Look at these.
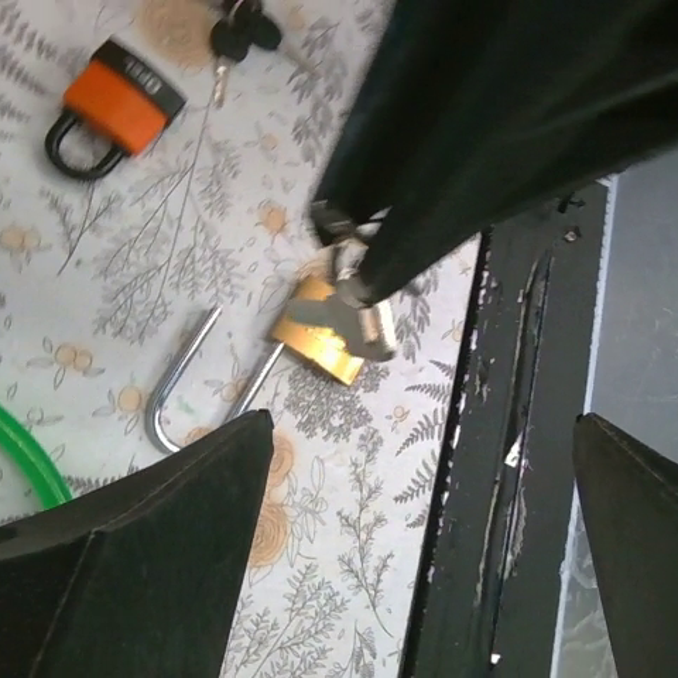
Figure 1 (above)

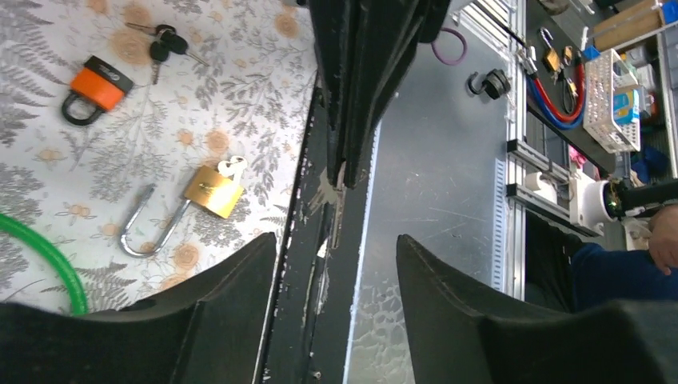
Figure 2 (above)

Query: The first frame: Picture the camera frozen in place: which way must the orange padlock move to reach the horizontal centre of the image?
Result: right
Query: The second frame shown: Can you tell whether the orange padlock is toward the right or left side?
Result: left
